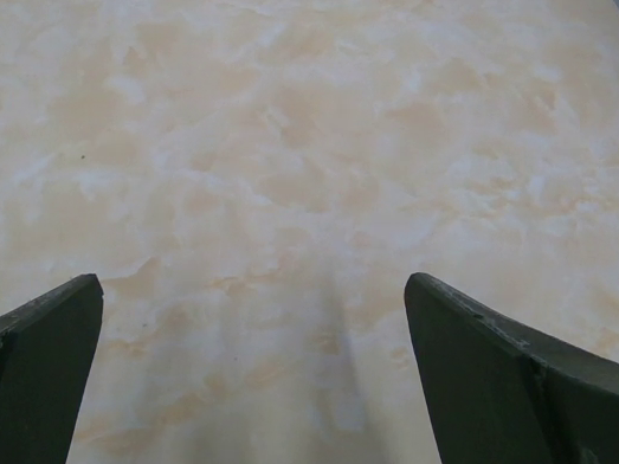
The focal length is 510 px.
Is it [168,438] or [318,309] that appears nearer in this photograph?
[168,438]

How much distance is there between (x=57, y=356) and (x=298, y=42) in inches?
8.93

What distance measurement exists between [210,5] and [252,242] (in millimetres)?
159

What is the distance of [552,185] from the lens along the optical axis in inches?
10.09

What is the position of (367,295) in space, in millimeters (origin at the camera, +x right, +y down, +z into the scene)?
(24, 26, 218)

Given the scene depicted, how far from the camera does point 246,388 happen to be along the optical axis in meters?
0.194

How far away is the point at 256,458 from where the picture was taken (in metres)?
0.183

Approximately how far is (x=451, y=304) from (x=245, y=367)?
101mm

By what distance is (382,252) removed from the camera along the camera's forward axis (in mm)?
229

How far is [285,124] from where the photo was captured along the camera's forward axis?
0.257 meters

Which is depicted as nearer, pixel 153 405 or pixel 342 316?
pixel 153 405

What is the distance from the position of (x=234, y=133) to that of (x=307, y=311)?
0.098 metres

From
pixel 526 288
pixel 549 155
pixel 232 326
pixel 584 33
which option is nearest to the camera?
pixel 232 326

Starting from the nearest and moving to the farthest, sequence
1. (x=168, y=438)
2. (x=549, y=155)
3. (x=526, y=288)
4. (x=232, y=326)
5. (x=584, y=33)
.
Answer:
(x=168, y=438), (x=232, y=326), (x=526, y=288), (x=549, y=155), (x=584, y=33)

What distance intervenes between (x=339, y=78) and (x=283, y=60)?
0.106 feet

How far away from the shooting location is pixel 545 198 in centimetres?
25.2

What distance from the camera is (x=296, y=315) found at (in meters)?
0.210

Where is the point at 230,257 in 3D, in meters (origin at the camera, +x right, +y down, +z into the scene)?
(-0.035, 0.011, 0.219)

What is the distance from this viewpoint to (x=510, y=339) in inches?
4.03

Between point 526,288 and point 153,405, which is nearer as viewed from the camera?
point 153,405

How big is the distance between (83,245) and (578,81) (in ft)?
0.900

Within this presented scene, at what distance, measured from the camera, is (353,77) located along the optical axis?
27.7cm

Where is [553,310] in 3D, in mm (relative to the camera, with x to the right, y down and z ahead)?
(102, 33, 224)
